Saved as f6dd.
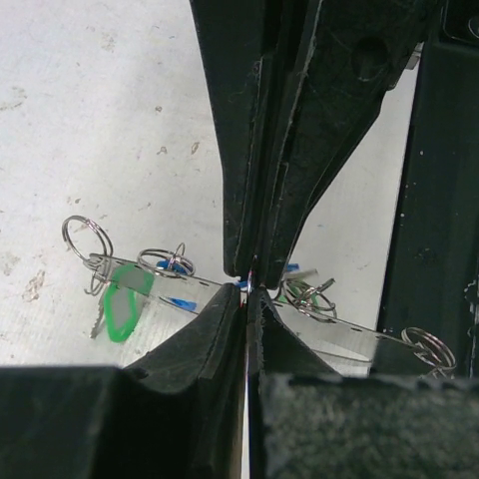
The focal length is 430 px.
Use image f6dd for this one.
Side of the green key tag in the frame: left.
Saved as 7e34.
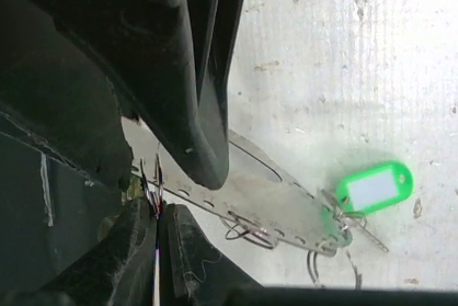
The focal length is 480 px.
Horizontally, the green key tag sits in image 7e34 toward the right.
